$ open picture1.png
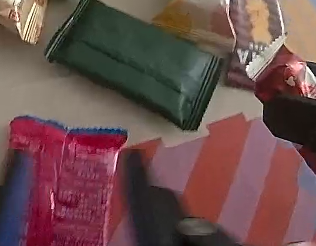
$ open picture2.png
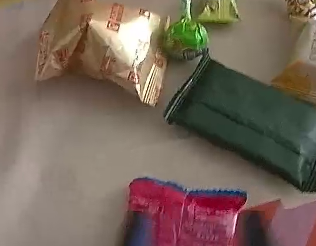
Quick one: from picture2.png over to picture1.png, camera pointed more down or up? Down.
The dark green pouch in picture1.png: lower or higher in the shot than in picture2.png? Higher.
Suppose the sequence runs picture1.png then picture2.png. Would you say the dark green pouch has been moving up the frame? No.
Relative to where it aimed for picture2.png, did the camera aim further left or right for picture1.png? Right.
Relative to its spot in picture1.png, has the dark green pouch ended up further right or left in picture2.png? Right.
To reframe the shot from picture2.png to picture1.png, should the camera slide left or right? Right.
